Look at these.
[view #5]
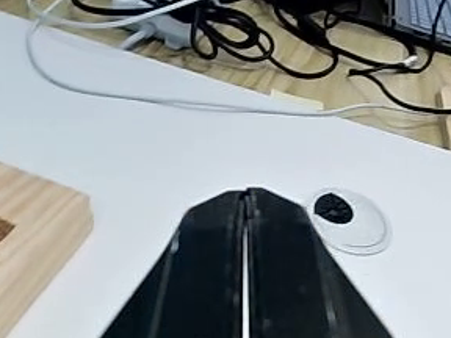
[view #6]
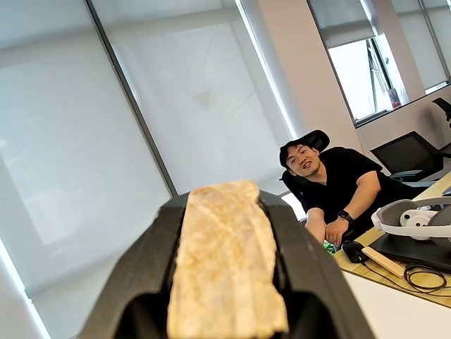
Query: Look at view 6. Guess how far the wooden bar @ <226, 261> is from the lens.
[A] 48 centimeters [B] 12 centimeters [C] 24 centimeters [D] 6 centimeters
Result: [D]
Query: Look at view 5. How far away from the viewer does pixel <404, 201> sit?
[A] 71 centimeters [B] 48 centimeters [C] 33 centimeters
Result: [C]
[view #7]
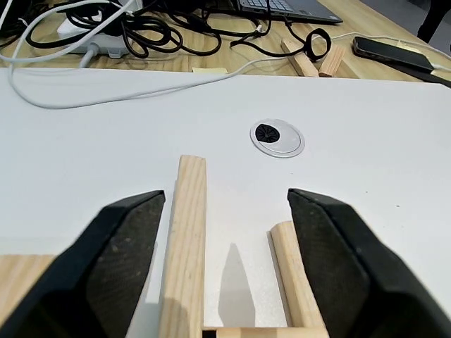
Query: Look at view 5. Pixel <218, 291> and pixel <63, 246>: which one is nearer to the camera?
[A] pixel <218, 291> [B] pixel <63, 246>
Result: [A]
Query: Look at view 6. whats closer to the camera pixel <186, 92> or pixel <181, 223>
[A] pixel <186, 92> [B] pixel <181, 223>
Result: [B]
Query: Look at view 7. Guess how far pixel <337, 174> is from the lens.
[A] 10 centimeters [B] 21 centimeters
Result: [B]
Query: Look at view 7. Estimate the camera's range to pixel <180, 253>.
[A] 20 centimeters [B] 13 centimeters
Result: [B]
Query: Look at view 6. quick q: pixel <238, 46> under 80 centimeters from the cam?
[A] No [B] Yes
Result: [A]
